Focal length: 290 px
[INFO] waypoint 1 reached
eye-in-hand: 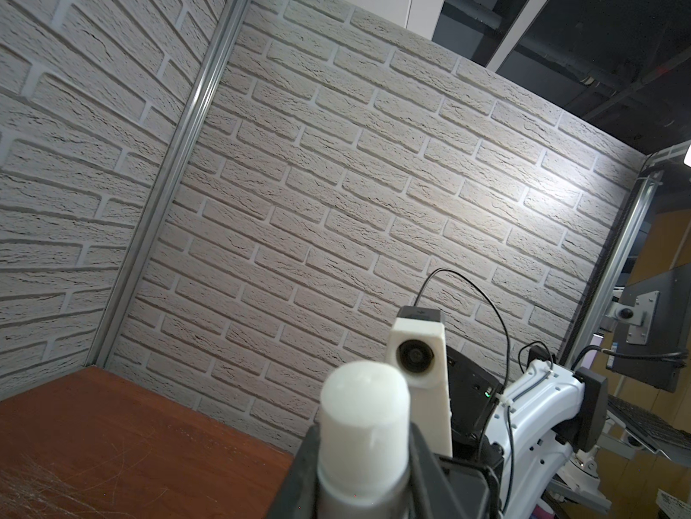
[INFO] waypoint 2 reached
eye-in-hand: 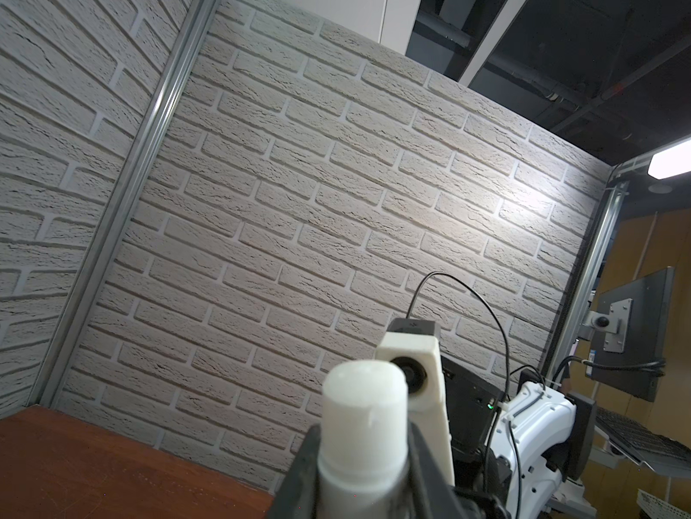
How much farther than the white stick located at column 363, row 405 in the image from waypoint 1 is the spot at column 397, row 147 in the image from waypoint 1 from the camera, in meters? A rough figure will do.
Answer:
0.61 m
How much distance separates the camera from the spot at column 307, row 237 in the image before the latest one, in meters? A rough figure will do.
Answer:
0.70 m
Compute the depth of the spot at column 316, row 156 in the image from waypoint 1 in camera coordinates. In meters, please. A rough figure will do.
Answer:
0.69 m
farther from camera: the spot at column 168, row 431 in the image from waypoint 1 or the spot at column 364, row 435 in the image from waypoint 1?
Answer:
the spot at column 168, row 431 in the image from waypoint 1
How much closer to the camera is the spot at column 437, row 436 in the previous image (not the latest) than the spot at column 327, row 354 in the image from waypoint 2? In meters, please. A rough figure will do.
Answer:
0.49 m
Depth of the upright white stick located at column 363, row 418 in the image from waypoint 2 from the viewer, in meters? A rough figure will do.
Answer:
0.07 m
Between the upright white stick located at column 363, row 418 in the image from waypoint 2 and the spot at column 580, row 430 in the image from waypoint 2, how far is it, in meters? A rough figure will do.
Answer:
0.45 m
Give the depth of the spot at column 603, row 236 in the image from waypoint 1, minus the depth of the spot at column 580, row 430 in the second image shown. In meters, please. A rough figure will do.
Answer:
0.32 m
